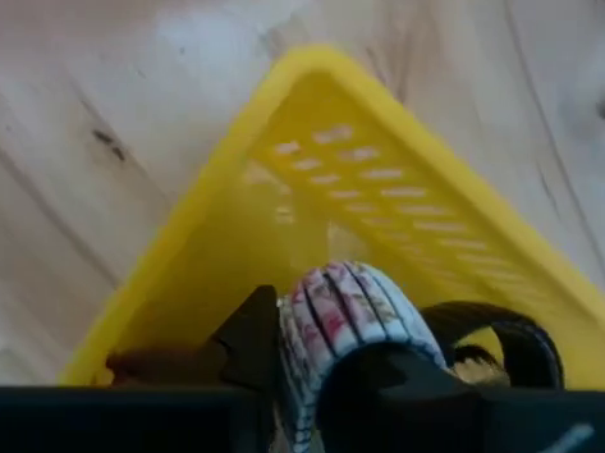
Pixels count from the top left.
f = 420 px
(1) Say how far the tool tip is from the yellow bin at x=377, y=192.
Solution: Around 1.4 inches.
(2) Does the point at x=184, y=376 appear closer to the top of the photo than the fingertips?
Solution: No.
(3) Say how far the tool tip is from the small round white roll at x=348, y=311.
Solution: Around 1.4 inches.
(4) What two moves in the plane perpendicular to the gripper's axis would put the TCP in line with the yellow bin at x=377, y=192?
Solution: Right: 0.9 inches, up: 1.1 inches.
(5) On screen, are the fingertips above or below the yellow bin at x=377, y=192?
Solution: Below.
